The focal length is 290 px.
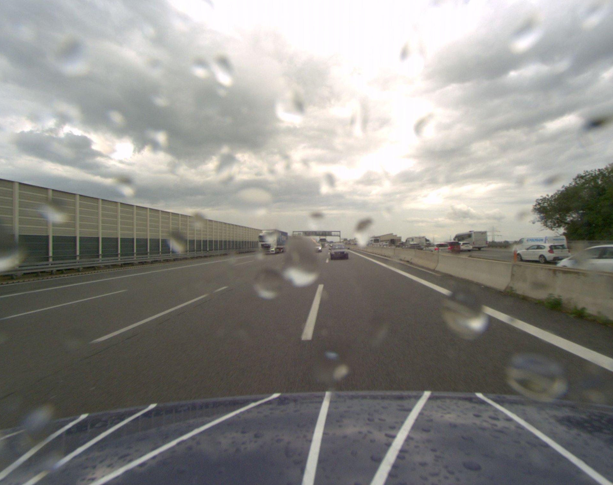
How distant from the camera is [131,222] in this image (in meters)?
27.8

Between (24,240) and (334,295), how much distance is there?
2001 cm

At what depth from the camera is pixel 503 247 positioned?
154ft

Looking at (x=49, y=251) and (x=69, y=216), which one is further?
(x=69, y=216)

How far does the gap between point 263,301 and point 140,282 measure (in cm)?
904

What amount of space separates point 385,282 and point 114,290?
10.9 meters

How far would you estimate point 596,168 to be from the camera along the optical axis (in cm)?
5837

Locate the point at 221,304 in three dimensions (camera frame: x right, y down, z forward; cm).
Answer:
(-234, 175, 848)

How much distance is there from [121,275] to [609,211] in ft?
246

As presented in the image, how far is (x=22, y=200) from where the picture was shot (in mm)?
18603

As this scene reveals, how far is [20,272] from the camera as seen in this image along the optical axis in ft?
55.4

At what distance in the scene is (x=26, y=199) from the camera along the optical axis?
61.8ft

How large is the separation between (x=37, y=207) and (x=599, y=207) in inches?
3058

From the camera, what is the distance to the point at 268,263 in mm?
24539

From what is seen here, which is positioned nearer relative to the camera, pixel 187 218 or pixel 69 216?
pixel 69 216

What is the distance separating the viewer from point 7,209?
58.4 ft

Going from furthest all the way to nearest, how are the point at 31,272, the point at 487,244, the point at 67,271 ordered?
the point at 487,244, the point at 67,271, the point at 31,272

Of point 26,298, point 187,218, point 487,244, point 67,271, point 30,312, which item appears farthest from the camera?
point 487,244

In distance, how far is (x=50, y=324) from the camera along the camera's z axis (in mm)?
7280

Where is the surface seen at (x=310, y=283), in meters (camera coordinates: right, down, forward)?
(0.21, 1.66, 11.85)

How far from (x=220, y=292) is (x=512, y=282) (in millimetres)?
9180

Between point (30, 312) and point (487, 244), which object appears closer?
point (30, 312)

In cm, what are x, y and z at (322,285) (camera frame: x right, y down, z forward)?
(67, 164, 1124)
